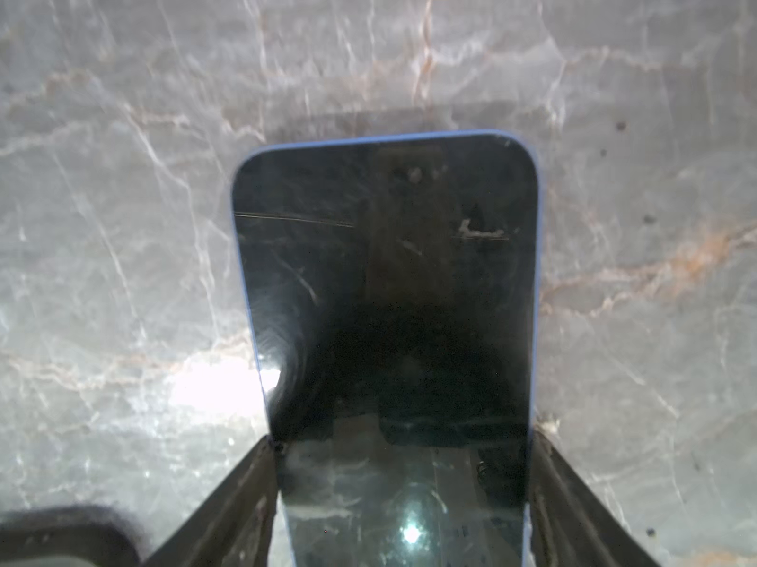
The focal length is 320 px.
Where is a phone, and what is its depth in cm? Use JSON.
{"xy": [389, 231], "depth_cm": 7.6}
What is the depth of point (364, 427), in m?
0.087
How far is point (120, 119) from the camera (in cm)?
7.9
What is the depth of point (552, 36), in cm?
7.4
